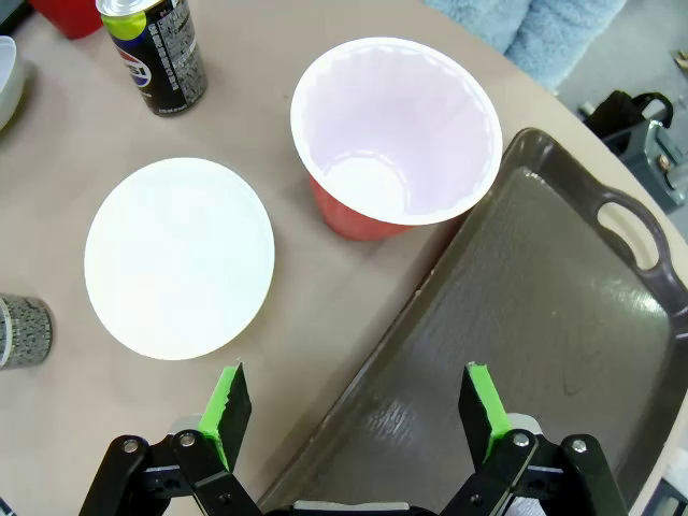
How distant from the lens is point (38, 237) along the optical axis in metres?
0.230

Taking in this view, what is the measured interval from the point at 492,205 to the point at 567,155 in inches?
3.11

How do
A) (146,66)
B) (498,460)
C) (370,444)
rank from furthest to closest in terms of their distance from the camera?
(370,444), (146,66), (498,460)

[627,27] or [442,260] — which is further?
[627,27]

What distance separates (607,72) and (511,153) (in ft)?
3.941

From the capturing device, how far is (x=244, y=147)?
10.28 inches

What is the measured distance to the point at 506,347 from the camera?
0.850 feet

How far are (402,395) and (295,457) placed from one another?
3.16 inches

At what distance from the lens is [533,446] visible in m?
0.085

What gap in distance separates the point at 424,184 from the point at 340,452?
18.2 cm

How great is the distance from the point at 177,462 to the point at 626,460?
1.188 feet

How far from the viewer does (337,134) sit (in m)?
0.236

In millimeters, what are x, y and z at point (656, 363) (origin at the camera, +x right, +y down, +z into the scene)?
(288, 91, 277)

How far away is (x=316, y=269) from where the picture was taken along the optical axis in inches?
10.00

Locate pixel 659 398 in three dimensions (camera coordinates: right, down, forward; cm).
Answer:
(29.0, 12.3, 26.7)

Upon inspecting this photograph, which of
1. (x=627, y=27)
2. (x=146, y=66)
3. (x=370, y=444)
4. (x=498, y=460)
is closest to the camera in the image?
(x=498, y=460)

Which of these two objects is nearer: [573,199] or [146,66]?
[146,66]

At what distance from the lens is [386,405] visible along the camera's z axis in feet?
0.795

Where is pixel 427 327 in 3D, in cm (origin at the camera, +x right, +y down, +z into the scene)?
(5.2, 4.1, 25.5)

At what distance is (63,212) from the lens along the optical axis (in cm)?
23.6

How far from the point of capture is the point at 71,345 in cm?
22.2

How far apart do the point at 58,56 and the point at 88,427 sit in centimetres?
32.5

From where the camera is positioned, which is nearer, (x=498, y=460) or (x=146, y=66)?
(x=498, y=460)
